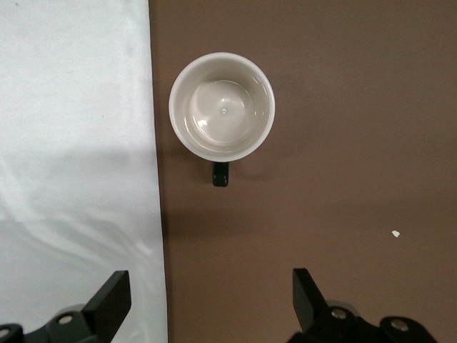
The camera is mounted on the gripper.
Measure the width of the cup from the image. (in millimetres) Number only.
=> 95
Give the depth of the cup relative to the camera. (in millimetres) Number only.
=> 329
